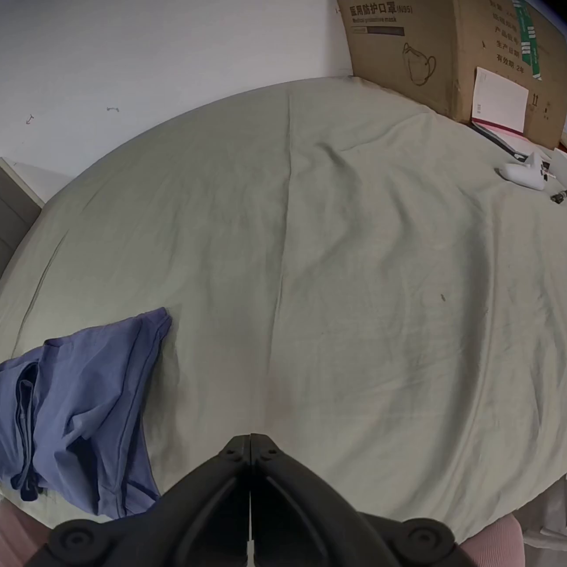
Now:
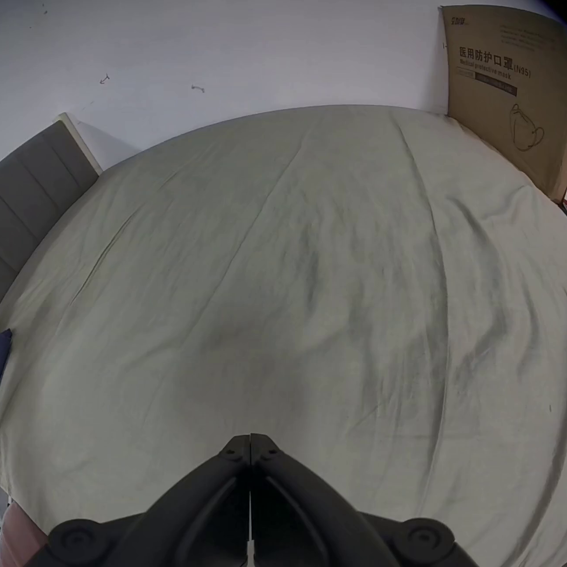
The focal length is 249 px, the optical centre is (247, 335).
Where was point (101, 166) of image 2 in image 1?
[42, 200]
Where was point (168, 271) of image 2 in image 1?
[83, 273]
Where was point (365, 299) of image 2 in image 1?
[211, 248]
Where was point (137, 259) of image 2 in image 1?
[65, 271]
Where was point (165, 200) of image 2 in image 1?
[86, 218]
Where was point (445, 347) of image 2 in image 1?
[282, 265]
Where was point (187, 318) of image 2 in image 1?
[93, 303]
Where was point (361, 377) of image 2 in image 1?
[202, 308]
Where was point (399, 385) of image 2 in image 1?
[234, 306]
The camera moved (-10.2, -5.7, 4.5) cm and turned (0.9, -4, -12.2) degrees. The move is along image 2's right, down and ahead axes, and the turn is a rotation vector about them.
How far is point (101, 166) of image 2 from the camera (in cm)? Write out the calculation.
In image 1: (42, 200)
Lens distortion: too large to triangulate
Estimated depth ≈ 86.0 cm
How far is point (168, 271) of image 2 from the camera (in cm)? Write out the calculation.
In image 1: (83, 273)
Lens distortion: too large to triangulate
Estimated depth ≈ 28.7 cm
